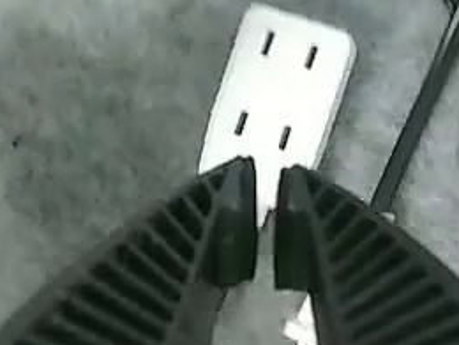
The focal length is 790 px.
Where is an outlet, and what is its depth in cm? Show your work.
Pixel: (290, 66)
Edge pixels: (215, 98), (327, 136)
Apparent span = sqrt((327 - 215)^2 + (136 - 98)^2) = 118 px
Real span ≈ 3.1 cm
Distance = focal length * real span / apparent span = 790 * 3.1 / 118 = 20.8 cm
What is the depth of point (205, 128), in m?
0.228
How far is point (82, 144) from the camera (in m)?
0.233
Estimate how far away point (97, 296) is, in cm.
9.6
